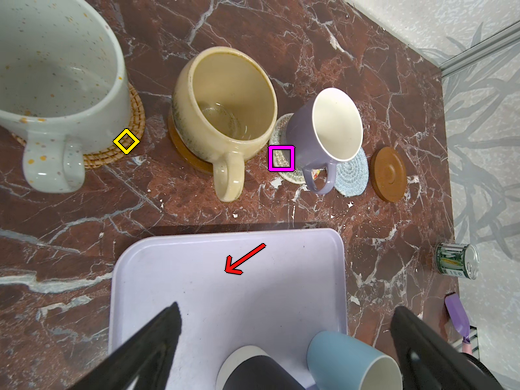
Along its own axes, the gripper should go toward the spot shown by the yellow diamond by 6.6 inches to the left and 1.2 inches up.
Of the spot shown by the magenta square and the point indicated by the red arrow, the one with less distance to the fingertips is the point indicated by the red arrow.
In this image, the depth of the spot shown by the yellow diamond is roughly 9.1 inches.
